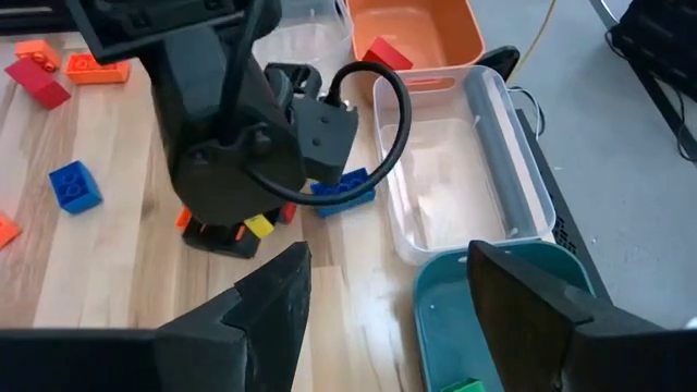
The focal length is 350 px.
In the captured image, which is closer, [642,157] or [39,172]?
[39,172]

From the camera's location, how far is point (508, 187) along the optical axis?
1.299ft

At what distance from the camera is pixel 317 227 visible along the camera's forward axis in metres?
0.387

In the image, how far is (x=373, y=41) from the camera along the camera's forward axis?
0.499 meters

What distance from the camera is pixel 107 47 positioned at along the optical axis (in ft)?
0.493

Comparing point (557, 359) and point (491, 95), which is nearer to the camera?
point (557, 359)

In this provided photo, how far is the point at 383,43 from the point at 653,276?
1386 millimetres

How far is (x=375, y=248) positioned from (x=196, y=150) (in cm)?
26.0

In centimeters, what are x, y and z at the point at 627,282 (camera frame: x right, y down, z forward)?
(97.6, 30.0, 123.8)

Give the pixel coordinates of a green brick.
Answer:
(468,383)

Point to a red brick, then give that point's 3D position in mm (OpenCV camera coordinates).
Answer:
[381, 52], at (39, -193, 469)

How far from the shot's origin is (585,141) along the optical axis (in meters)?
1.491

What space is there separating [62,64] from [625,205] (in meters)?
1.728

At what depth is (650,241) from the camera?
4.297 feet

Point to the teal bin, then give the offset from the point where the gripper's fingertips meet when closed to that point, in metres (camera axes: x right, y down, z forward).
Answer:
[457, 323], offset (0.093, 0.105, 0.237)

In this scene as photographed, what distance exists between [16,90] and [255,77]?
488mm

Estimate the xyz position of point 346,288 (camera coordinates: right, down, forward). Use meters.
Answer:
(-0.006, 0.092, 0.361)

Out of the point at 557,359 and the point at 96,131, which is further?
the point at 96,131

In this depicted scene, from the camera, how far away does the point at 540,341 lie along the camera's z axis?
0.068 meters

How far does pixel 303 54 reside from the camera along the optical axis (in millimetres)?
487
